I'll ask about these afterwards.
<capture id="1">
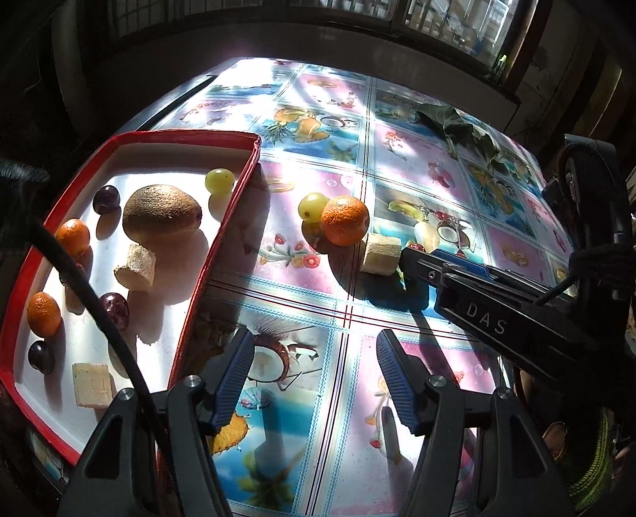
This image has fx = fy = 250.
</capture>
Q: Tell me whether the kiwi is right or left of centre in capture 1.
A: left
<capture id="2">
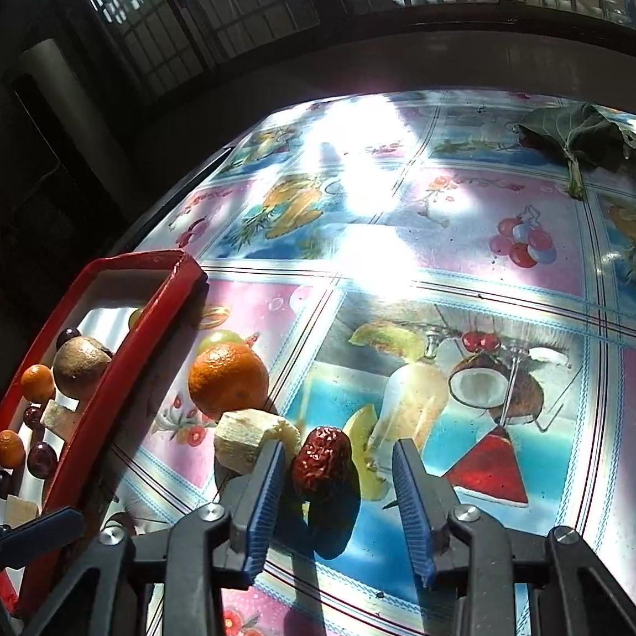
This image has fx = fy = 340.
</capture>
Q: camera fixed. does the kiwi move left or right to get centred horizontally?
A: right
